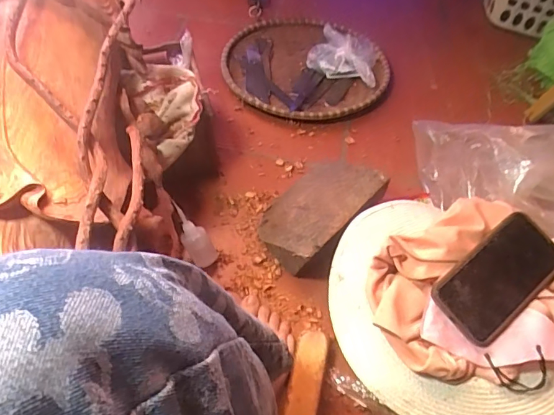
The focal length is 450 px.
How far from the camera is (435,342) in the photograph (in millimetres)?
490

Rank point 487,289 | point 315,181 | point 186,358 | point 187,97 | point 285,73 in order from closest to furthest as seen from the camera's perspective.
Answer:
point 186,358
point 487,289
point 187,97
point 315,181
point 285,73

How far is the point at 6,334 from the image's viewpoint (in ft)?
0.412

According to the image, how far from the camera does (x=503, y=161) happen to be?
2.027 ft

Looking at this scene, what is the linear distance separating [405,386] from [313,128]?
47.9cm

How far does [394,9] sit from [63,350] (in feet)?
4.002

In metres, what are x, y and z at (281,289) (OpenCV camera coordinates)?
(0.007, 0.115, 0.631)

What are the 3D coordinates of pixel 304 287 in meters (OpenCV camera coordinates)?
(0.039, 0.114, 0.636)

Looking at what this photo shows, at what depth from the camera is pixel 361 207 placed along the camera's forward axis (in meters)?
0.621

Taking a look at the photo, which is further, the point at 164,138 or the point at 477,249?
the point at 164,138

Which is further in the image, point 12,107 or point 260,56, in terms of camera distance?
point 260,56

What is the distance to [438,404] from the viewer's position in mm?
481

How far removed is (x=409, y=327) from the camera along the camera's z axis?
1.631 ft

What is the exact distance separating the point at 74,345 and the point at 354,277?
1.527 feet

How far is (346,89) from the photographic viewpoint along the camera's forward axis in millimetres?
884

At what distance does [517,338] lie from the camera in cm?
48.1

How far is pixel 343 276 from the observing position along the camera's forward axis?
0.570 meters

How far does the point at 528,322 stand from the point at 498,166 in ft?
0.761

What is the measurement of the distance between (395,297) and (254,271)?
214 mm

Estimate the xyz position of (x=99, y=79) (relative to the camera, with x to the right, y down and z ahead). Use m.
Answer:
(-0.176, -0.127, 0.441)

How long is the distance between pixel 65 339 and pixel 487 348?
0.471 metres

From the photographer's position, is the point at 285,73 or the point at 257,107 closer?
the point at 257,107

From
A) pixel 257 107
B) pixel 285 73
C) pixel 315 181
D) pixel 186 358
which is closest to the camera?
pixel 186 358
